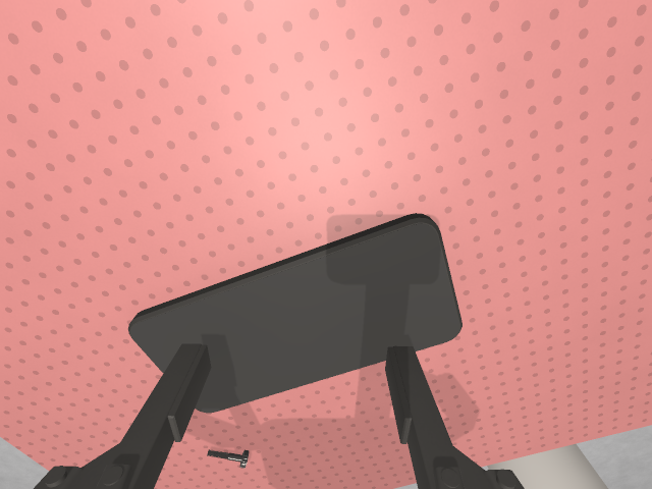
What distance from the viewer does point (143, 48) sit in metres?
0.108

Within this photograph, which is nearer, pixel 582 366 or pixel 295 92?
pixel 295 92

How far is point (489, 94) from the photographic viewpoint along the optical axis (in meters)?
0.118

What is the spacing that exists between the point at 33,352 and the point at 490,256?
0.232 metres

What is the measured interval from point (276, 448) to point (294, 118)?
20.3cm

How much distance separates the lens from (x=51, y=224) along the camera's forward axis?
135 millimetres

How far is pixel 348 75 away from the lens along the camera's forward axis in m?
0.114

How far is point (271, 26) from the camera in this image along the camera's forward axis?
0.349ft

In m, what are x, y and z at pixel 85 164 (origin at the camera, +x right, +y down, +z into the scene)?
(-0.092, -0.031, 0.124)

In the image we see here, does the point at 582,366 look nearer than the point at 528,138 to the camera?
No

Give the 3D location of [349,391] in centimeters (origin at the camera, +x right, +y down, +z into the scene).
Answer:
(1.4, 8.6, 18.9)

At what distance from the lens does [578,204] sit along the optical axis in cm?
14.0

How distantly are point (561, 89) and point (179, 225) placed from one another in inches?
6.19

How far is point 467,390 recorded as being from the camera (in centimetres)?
19.3

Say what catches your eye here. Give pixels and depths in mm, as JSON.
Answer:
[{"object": "phone", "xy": [311, 313], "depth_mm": 151}, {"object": "bolt", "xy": [230, 456], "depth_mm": 203}]

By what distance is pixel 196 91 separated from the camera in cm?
11.4

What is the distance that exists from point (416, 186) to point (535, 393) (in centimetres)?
15.8

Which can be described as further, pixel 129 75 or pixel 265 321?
pixel 265 321
